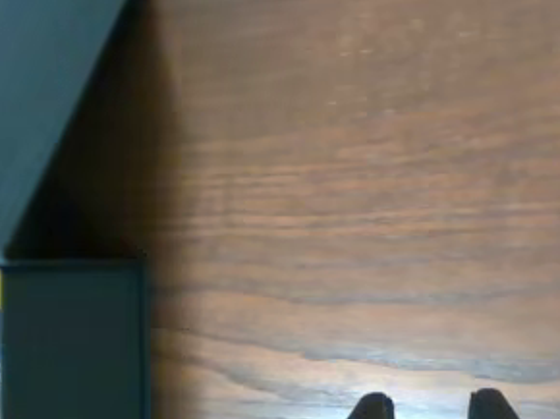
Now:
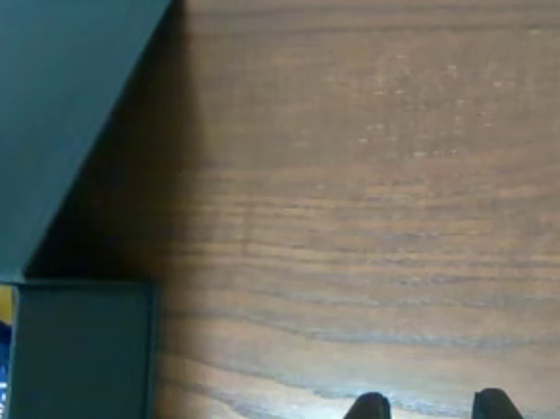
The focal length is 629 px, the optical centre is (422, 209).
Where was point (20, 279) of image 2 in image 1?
[1, 261]
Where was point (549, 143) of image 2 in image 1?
[517, 90]
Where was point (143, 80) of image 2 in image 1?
[117, 61]
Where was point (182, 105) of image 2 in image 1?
[156, 82]
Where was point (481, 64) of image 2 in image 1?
[446, 16]
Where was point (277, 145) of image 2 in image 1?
[250, 115]
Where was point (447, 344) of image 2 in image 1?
[428, 299]
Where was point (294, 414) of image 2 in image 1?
[285, 378]
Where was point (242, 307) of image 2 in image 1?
[228, 278]
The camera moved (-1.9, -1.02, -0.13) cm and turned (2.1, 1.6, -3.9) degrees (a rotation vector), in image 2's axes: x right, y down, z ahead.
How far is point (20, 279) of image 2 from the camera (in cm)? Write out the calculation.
Same point in image 1: (1, 261)
Lens distortion: small
Without the rotation = (1, 261) rotated by (-2.1, -1.6, 3.9) degrees = (-30, 255)
Parallax in x = -30 - 20 = -50 px
Pixels from centre = -30 - 422 = -452 px
Depth = (focal length * move right - pixels from centre * move ahead) / parallax = (629 * (-1.9) - (-452) * (-0.13)) / (-50) = (-1195.1 - 58.76) / (-50) = -1253.86 / (-50) = 25.1 cm
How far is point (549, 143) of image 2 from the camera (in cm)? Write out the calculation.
Same point in image 1: (517, 90)
Lens distortion: small
Without the rotation = (517, 90) rotated by (-2.1, -1.6, 3.9) degrees = (506, 120)
Parallax in x = 506 - 549 = -43 px
Pixels from centre = 506 - 422 = 84 px
Depth = (focal length * move right - pixels from centre * move ahead) / parallax = (629 * (-1.9) - 84 * (-0.13)) / (-43) = (-1195.1 - (-10.92)) / (-43) = -1184.18 / (-43) = 27.5 cm
